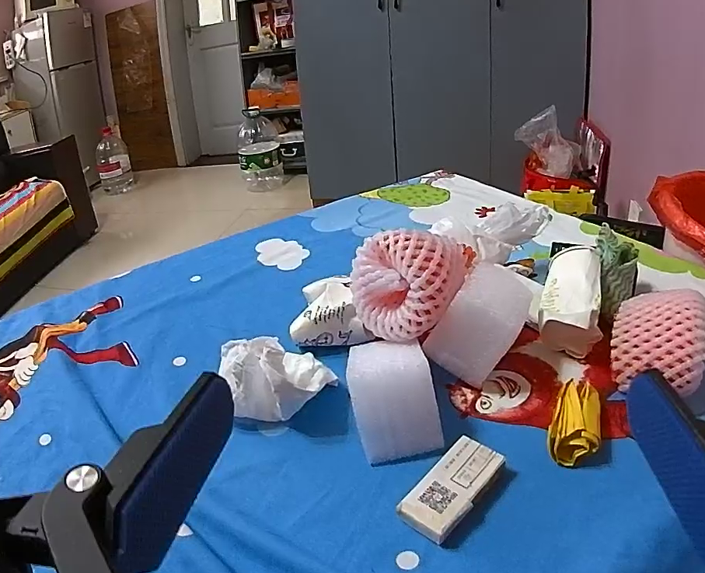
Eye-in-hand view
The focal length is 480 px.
range to the point at (593, 492):
9.6 inches
the point at (538, 316) distance from lens:
15.1 inches
the point at (277, 543) camera depth:
9.9 inches
the point at (431, 86) distance from viewpoint:
70.8 inches
distance from the point at (277, 543) to the point at (319, 136):
76.0 inches
